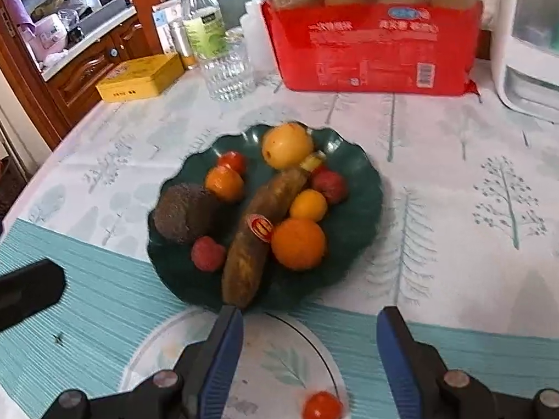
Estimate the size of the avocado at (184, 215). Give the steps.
Actual span ≈ 6.1 cm
Opposite edges: (166, 240), (205, 188)
Apparent span = √((205 - 166)² + (240 - 188)²) = 65 px
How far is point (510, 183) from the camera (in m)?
0.325
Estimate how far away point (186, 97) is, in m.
0.535
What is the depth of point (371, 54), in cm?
39.7
